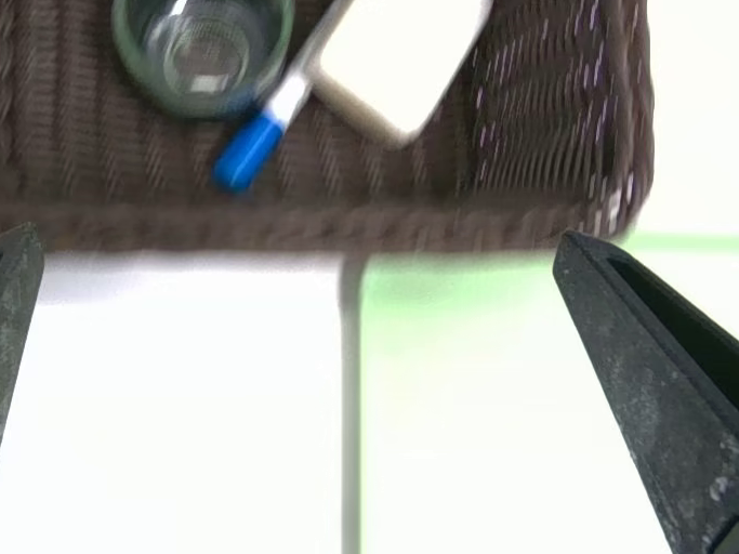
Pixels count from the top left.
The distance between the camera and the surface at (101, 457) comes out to 0.31 metres.
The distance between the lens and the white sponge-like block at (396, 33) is 0.33 metres.
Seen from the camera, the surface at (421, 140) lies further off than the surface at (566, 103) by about 0.06 metres.
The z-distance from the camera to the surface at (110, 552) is 0.31 metres.
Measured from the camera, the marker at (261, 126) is 0.33 metres away.
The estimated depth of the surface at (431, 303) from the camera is 0.36 metres.
